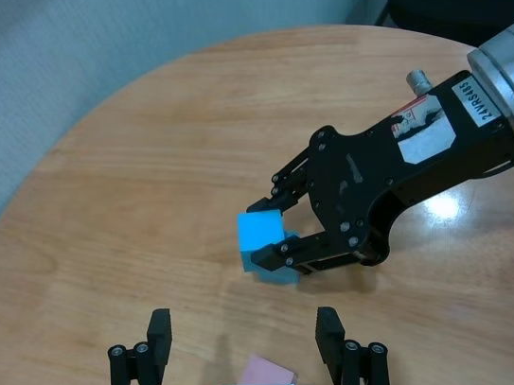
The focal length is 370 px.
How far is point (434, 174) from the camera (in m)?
0.178
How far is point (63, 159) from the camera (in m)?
0.440
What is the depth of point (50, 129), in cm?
45.2
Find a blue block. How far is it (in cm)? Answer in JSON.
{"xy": [260, 228], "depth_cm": 25.1}
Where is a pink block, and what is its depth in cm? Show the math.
Pixel: (260, 372)
Opposite edges: (243, 370), (291, 370)
Size in pixels = 291 - 243 = 48 px
Physical size ≈ 3.0 cm
Distance = focal length · physical size / size in pixels = 370 · 3.0 / 48 = 23.1 cm
